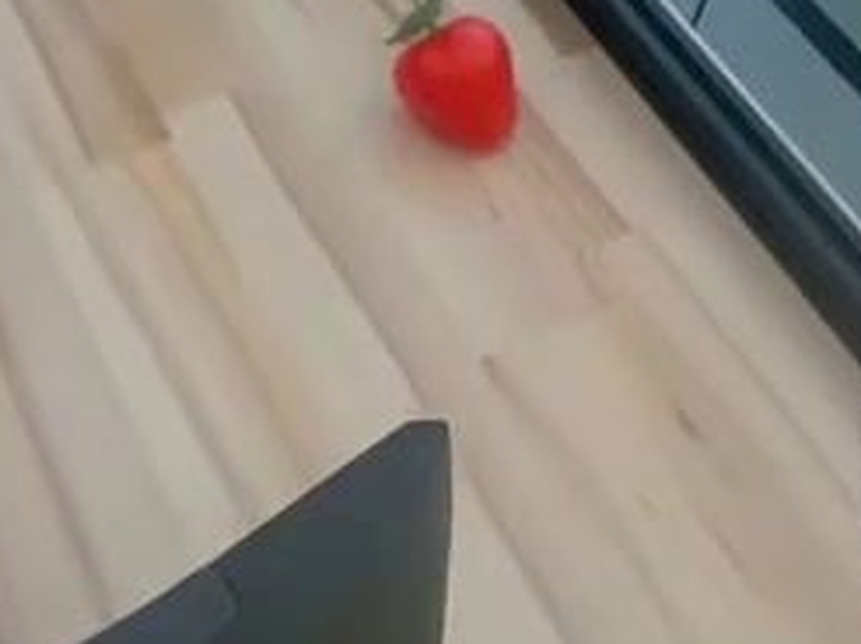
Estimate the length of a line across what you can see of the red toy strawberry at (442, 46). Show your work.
Real size ≈ 3.3 cm
Opposite edges: (397, 90), (471, 19)
Size in pixels = √((471 − 397)² + (90 − 19)²) = 103 px
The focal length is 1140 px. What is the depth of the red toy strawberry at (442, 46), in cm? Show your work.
Distance = focal length × real size / size in pixels = 1140 × 3.3 / 103 = 36.5 cm
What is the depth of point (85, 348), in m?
0.310
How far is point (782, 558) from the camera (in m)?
0.318
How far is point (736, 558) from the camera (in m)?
0.315
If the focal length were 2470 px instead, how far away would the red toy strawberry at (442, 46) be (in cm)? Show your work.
Distance = focal length × real size / size in pixels = 2470 × 3.3 / 103 = 79.1 cm
